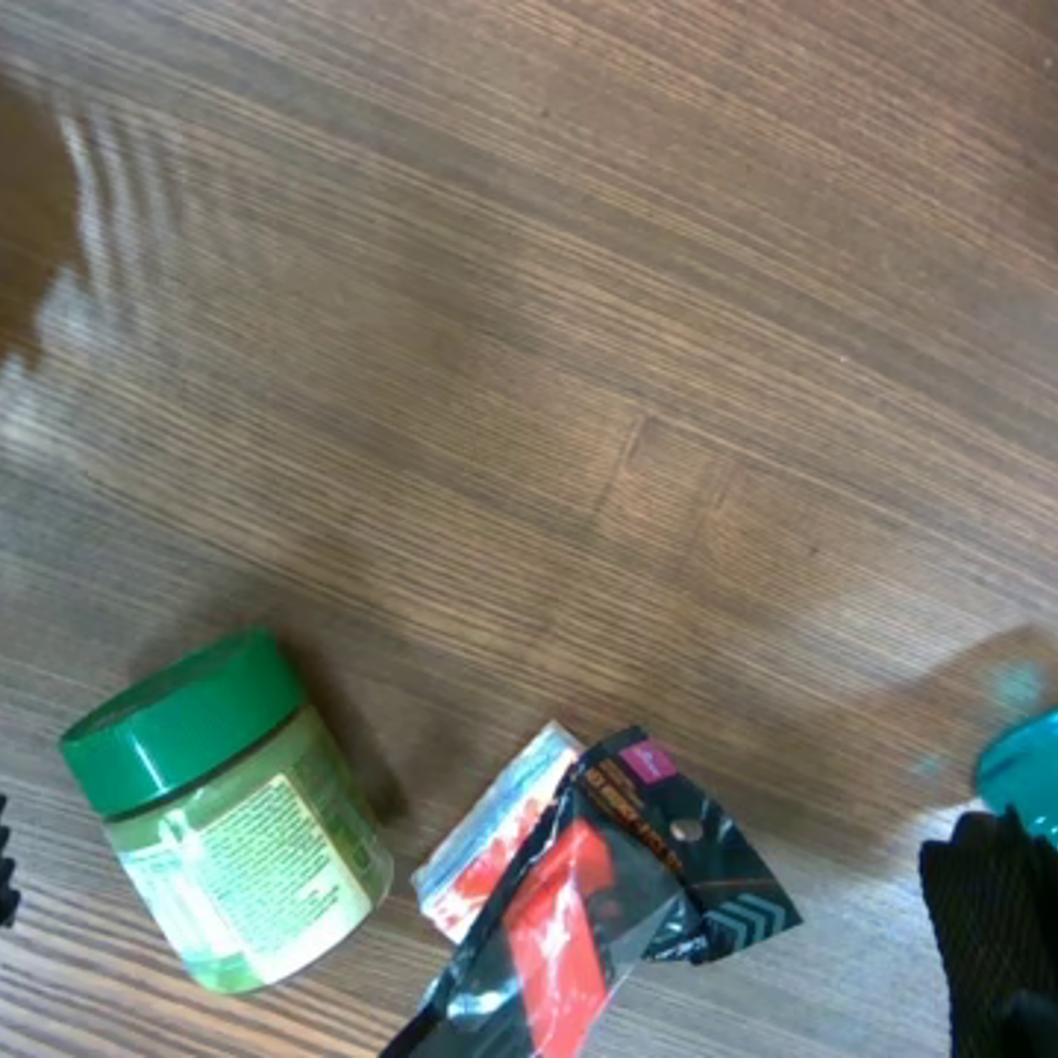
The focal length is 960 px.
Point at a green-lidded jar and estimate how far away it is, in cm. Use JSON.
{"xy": [207, 765], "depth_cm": 24.4}
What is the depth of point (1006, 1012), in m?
0.08
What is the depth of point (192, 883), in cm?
24.5
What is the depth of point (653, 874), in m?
0.29
